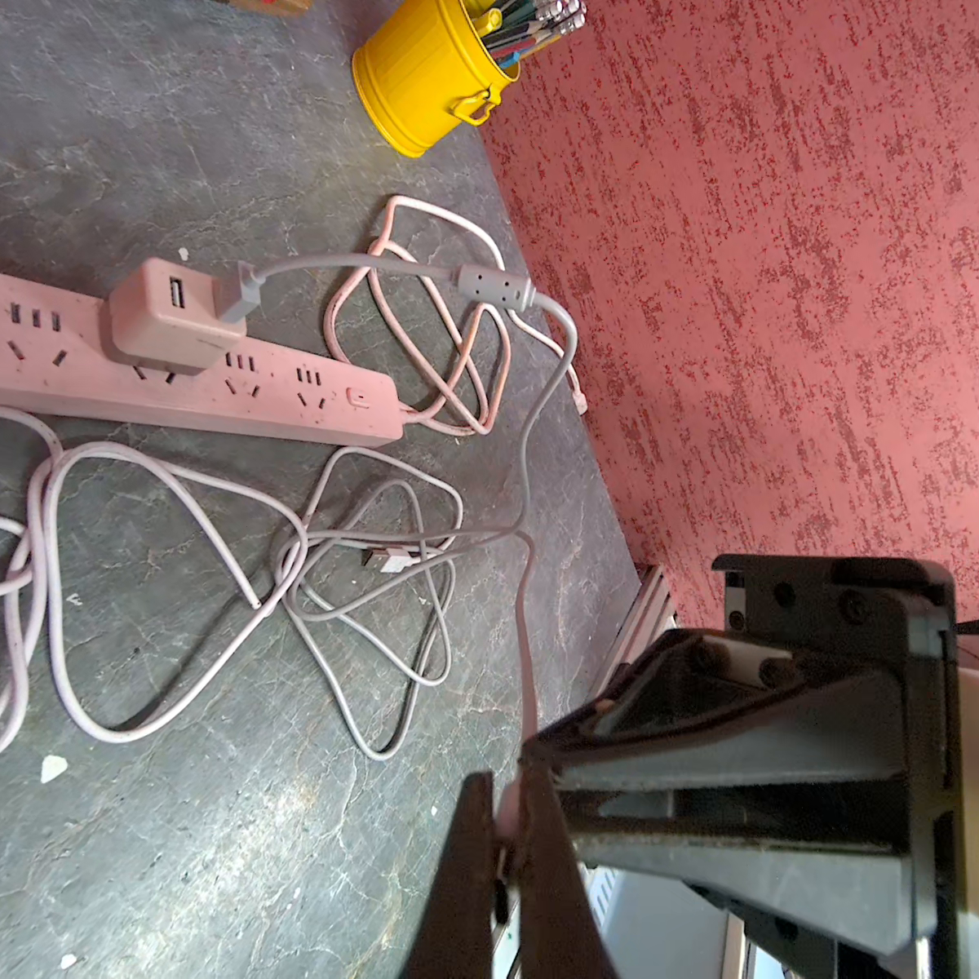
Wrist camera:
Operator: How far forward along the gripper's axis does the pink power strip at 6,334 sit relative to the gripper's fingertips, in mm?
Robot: Still 147mm.
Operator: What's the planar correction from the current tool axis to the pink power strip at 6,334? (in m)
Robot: Move the gripper 0.188m to the left and 0.042m up.
